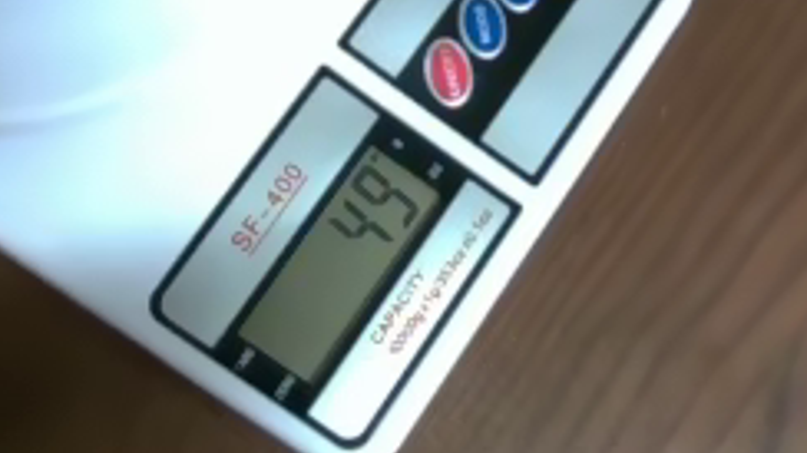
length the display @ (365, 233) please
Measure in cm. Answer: 5.1 cm.
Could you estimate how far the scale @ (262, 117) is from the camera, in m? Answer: 0.236 m.
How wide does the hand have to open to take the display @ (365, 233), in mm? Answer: 19 mm.
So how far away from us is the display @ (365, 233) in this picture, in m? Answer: 0.237 m.
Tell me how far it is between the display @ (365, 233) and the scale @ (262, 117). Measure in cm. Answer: 3.4 cm.
